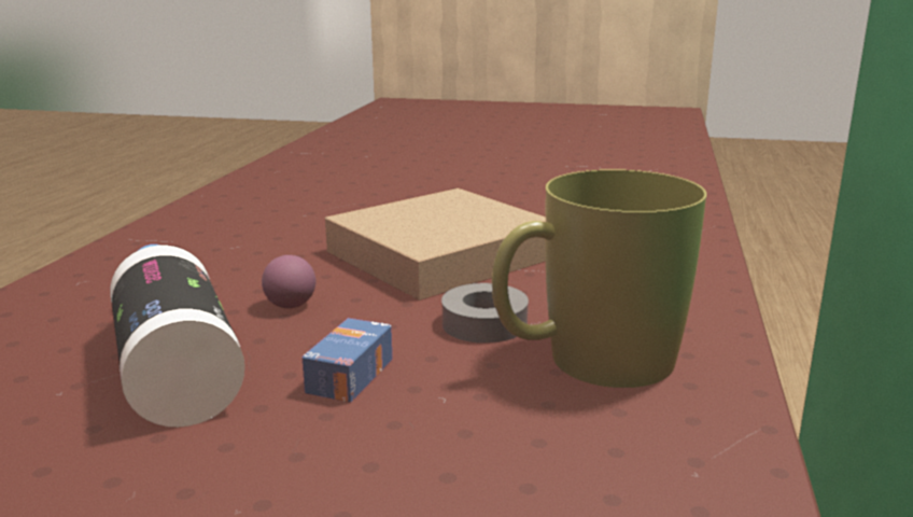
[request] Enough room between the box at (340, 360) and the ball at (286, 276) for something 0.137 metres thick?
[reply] No
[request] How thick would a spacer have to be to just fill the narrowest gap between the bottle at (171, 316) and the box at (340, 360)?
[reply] 0.034 metres
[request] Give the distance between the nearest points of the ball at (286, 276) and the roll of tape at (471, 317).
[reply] 0.099 metres
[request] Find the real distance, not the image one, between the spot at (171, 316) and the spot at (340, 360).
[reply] 0.097 metres
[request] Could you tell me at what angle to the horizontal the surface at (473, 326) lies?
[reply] 90°
